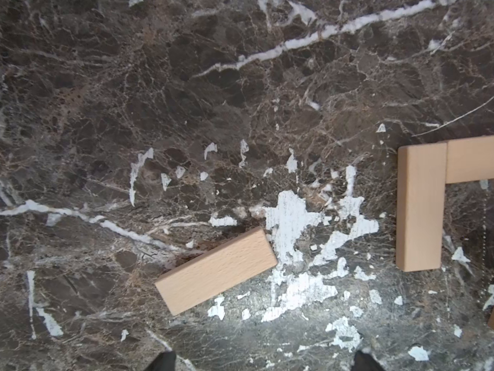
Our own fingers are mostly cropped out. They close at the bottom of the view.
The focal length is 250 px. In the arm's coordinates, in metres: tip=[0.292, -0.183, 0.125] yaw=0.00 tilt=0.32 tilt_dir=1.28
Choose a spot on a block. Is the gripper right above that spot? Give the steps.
Block: at (243, 257)
Spot straight below the gripper: (252, 273)
Gap right in the image: about -0.007 m
Gap up in the image: about 0.012 m
Image right, in the arm's axes = (cos(yaw), sin(yaw)) = (cos(0.00), sin(0.00)) = (1.000, 0.000)
Image up, in the arm's axes = (-sin(yaw), cos(yaw)) = (0.000, 1.000)
Move = gap right * image right + gap up * image up = -0.007 * (1.000, 0.000) + 0.012 * (0.000, 1.000) = (-0.007, 0.012) m
New position = tip + move = (0.292, -0.183) + (-0.007, 0.012) = (0.285, -0.171) m
Length of the move = sqrt((-0.007)^2 + 0.012^2) = 0.014 m
Lined up (within 0.02 m)? 0.014 < 0.02, so yes
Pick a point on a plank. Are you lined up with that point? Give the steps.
Plank: at (422, 161)
Spot straight below the gripper: (252, 273)
Gap right in the image: about 0.123 m
Gap up in the image: about 0.078 m
Image right, in the arm's axes = (cos(yaw), sin(yaw)) = (cos(0.00), sin(0.00)) = (1.000, 0.000)
Image up, in the arm's axes = (-sin(yaw), cos(yaw)) = (0.000, 1.000)
Move = gap right * image right + gap up * image up = 0.123 * (1.000, 0.000) + 0.078 * (0.000, 1.000) = (0.123, 0.078) m
New position = tip + move = (0.292, -0.183) + (0.123, 0.078) = (0.415, -0.105) m
Length of the move = sqrt(0.123^2 + 0.078^2) = 0.146 m
Lined up (within 0.02 m)? 0.146 >= 0.02, so no
